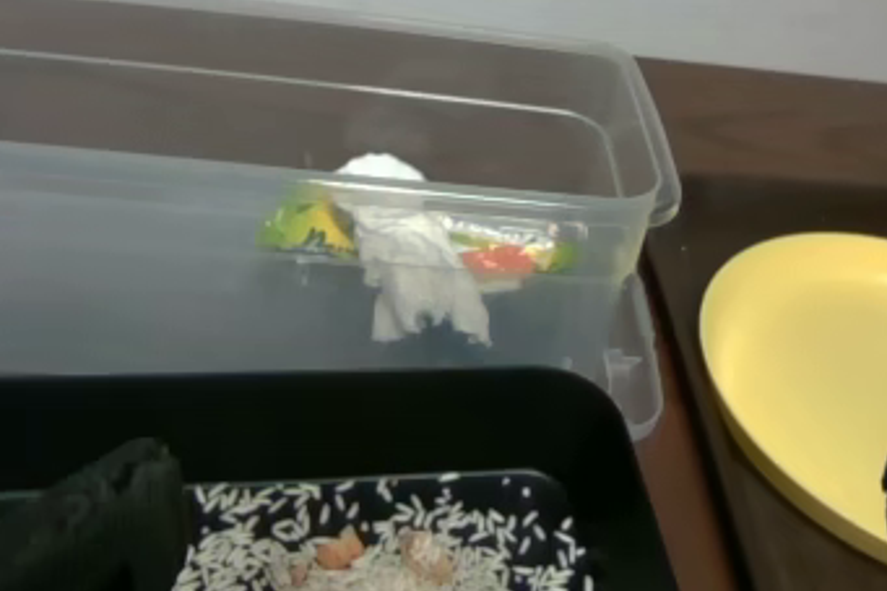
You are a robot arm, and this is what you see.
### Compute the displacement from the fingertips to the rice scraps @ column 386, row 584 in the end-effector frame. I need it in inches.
left 1.6, down 5.5, forward 3.8

